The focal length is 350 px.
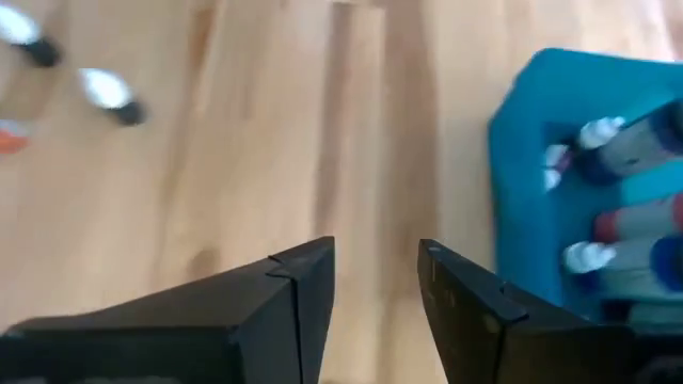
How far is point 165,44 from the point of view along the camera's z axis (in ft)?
0.827

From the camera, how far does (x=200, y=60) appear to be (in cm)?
25.2

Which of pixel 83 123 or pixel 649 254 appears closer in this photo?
pixel 649 254

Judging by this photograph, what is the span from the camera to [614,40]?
0.304 metres

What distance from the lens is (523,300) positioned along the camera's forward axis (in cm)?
6.7

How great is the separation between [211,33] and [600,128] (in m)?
0.285

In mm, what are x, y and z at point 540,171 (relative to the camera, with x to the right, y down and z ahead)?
(112, -13, 201)

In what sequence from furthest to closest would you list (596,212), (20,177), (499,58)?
(499,58)
(596,212)
(20,177)

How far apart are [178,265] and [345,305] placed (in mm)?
105

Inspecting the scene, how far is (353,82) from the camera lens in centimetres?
26.1

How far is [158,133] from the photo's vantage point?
23.3 cm

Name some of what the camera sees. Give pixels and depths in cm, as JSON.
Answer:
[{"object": "teal box", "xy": [555, 160], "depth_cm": 24.7}]

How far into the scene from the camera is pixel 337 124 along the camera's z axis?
0.820 ft

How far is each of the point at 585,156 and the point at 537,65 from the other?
8.2 cm

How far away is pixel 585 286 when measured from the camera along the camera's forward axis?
232 millimetres

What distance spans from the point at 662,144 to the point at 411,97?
0.513ft

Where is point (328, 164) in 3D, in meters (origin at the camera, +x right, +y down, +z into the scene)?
(-0.014, -0.020, 0.240)

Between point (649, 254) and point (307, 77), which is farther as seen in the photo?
point (307, 77)
